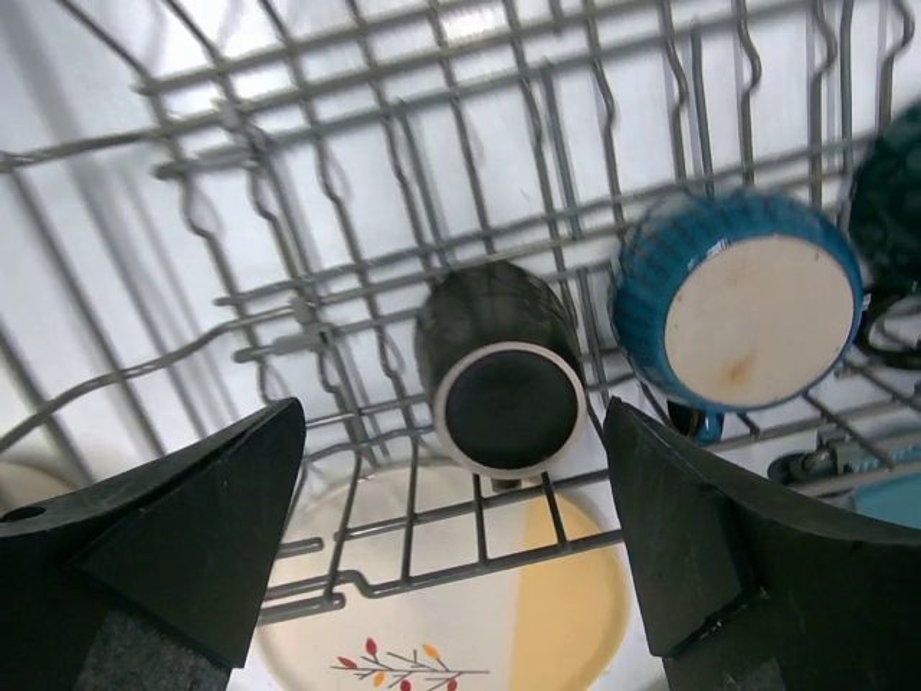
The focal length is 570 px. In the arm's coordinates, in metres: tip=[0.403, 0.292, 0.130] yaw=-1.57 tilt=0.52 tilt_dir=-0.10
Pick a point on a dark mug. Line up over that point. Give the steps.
Dark mug: pixel (497, 344)
Spot straight below the gripper: (450, 366)
Error right in the image ≈ 0.015 m
Error up in the image ≈ 0.007 m
Image right, in the arm's axes = (cos(yaw), sin(yaw)) = (cos(-1.57), sin(-1.57)) = (0.001, -1.000)
Image up, in the arm's axes = (-sin(yaw), cos(yaw)) = (1.000, 0.001)
Move = error right × image right + error up × image up = 0.015 × (0.001, -1.000) + 0.007 × (1.000, 0.001) = (0.007, -0.015) m
New position = tip + move = (0.403, 0.292) + (0.007, -0.015) = (0.410, 0.277) m
Length of the move = √(0.007² + (-0.015)²) = 0.017 m
Already lined up (within 0.02 m)? 0.017 < 0.02, so yes
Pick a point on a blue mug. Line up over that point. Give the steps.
Blue mug: pixel (737, 294)
Spot straight below the gripper: (450, 366)
Error right in the image ≈ 0.095 m
Error up in the image ≈ 0.019 m
Image right, in the arm's axes = (cos(yaw), sin(yaw)) = (cos(-1.57), sin(-1.57)) = (0.001, -1.000)
Image up, in the arm's axes = (-sin(yaw), cos(yaw)) = (1.000, 0.001)
Move = error right × image right + error up × image up = 0.095 × (0.001, -1.000) + 0.019 × (1.000, 0.001) = (0.019, -0.095) m
New position = tip + move = (0.403, 0.292) + (0.019, -0.095) = (0.422, 0.197) m
Length of the move = √(0.019² + (-0.095)²) = 0.097 m
Already lined up (within 0.02 m)? 0.097 ≥ 0.02, so no
